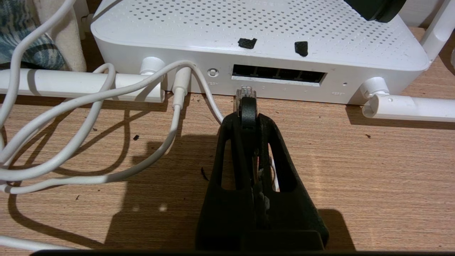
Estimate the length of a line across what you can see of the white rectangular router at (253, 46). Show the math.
True size ≈ 19.2 cm
Opposite edges: (95, 38), (426, 56)
Size in pixels = √((426 − 95)² + (56 − 38)²) = 331 px
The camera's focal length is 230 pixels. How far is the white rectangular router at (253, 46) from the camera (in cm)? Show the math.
Distance = focal length × true size ÷ size in pixels = 230 × 19.2 ÷ 331 = 13.3 cm
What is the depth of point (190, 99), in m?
0.147
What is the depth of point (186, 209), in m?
0.111
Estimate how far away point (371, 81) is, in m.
0.137
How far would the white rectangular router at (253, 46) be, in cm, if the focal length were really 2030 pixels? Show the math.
Distance = focal length × true size ÷ size in pixels = 2030 × 19.2 ÷ 331 = 117.8 cm
